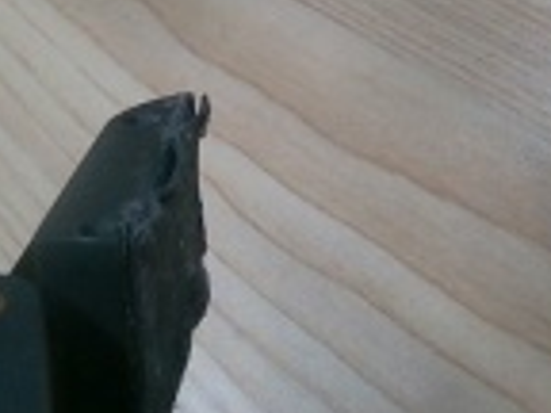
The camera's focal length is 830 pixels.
Estimate how far from the lens the spot at pixel x=353, y=380 is.
Options: 0.143m | 0.262m
Answer: 0.143m
Using depth, how far is the spot at pixel x=506, y=131 from the spot at pixel x=418, y=5? Measure in metres.
Answer: 0.029m
How far is the spot at pixel x=231, y=147 from where the picture was taken?
Options: 0.162m | 0.274m
Answer: 0.162m
Which one is deeper in the image, the spot at pixel x=506, y=131 or the spot at pixel x=66, y=154?
Options: the spot at pixel x=66, y=154 | the spot at pixel x=506, y=131
Answer: the spot at pixel x=66, y=154
Report the depth value at the spot at pixel x=422, y=86.
Options: 0.074m | 0.143m
Answer: 0.143m
How far from the camera would you say the spot at pixel x=418, y=5 is?
Options: 0.145m | 0.097m | 0.065m
Answer: 0.145m
The spot at pixel x=545, y=216 — depth?
Options: 0.049m | 0.080m | 0.030m | 0.130m
Answer: 0.130m
Between the spot at pixel x=545, y=216 and the spot at pixel x=353, y=380, what's the distance?
Options: 0.027m | 0.103m | 0.066m | 0.042m
Answer: 0.042m
